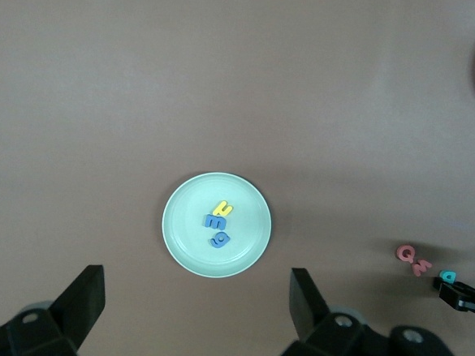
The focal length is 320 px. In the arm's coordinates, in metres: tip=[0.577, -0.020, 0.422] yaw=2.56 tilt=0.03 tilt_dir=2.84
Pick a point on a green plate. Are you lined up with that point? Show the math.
Green plate: at (179, 242)
Where the gripper would land: (205, 180)
Error right in the picture ≈ -0.053 m
Error up in the picture ≈ -0.118 m
Picture right, in the arm's axes = (cos(yaw), sin(yaw)) = (cos(2.56), sin(2.56)) = (-0.836, 0.549)
Picture up, in the arm's axes = (-sin(yaw), cos(yaw)) = (-0.549, -0.836)
Move = error right × picture right + error up × picture up = -0.053 × (-0.836, 0.549) + (-0.118) × (-0.549, -0.836) = (0.109, 0.070) m
Goal = tip + move = (0.577, -0.020) + (0.109, 0.070) = (0.686, 0.050) m
Distance to move = √(0.109² + 0.070²) = 0.130 m
Lined up (within 0.02 m)? 0.130 ≥ 0.02, so no
